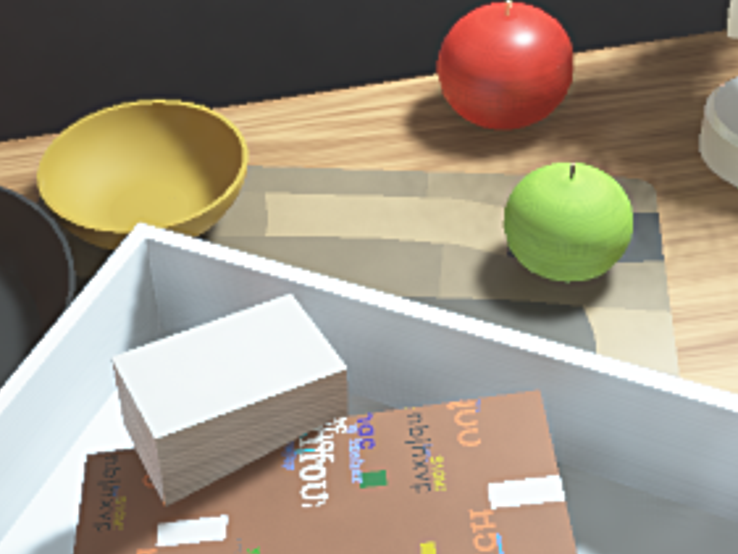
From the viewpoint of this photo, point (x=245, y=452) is 23.0 in away.
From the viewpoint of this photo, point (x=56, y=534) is 24.7 in away.
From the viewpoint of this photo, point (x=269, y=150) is 33.7 in away.
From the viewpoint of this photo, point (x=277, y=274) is 25.9 in away.
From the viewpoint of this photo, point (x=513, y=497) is 21.8 in away.
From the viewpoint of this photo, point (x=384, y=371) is 26.5 in away.
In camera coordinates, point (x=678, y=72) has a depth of 35.8 in.
